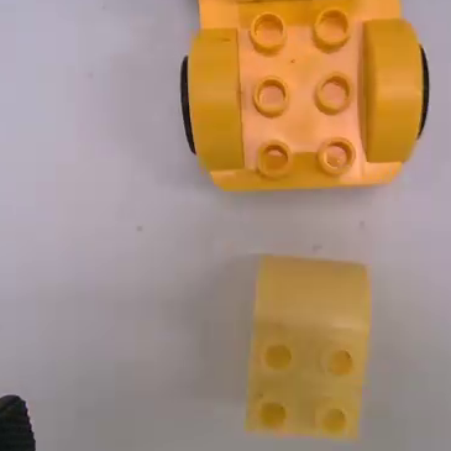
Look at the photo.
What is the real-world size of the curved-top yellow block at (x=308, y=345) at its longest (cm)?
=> Judging from the image, the curved-top yellow block at (x=308, y=345) is about 4.9 centimetres long.
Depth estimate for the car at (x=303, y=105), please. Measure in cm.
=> In camera coordinates, the car at (x=303, y=105) has a depth of 12.2 centimetres.
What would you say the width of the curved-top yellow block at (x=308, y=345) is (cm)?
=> The true width of the curved-top yellow block at (x=308, y=345) is 3.2 centimetres.
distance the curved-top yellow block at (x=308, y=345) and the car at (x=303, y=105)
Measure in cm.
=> Taking depth into account, the curved-top yellow block at (x=308, y=345) and the car at (x=303, y=105) are 6.4 centimetres apart.
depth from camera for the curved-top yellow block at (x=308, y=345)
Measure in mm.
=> The curved-top yellow block at (x=308, y=345) has a depth from the camera of 133 millimetres.
